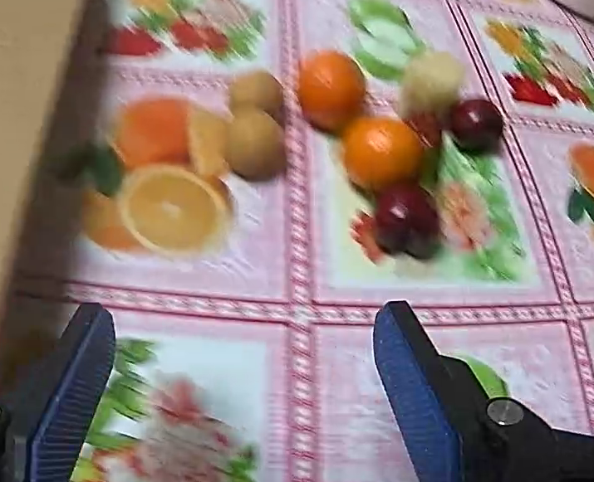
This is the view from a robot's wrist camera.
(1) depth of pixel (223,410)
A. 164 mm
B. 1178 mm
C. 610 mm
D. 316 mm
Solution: A.
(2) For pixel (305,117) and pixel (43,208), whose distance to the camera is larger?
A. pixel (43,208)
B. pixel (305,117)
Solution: B.
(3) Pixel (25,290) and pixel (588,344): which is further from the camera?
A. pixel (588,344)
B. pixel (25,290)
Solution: A.
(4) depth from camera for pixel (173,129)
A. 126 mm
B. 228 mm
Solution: B.
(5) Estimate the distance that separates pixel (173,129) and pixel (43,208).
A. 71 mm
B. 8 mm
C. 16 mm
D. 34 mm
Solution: A.
